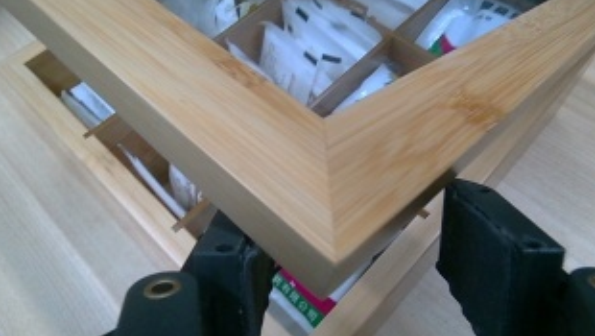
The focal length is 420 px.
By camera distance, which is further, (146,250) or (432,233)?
(146,250)

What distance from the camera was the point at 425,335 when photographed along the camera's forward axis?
0.21 m

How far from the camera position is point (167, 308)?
2.44 inches

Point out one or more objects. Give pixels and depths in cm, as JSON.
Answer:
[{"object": "lid", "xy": [319, 164], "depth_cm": 7.9}]

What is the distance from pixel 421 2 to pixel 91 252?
23.9 centimetres

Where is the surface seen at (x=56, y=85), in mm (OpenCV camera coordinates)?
(-137, -47, 247)

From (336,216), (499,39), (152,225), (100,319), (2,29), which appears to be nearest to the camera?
(336,216)

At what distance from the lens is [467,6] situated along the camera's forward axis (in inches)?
8.84

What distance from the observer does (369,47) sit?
20.9 centimetres

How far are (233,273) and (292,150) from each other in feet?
0.08

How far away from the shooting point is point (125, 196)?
17.9 cm

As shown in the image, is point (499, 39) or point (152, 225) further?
point (152, 225)

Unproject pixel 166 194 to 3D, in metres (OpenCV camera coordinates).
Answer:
(-0.056, 0.012, 0.183)

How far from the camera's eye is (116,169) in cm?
18.6

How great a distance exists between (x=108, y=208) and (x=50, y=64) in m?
0.09

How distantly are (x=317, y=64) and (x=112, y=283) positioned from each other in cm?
16.6

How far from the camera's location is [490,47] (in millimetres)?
125

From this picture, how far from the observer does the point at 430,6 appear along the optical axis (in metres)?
0.22
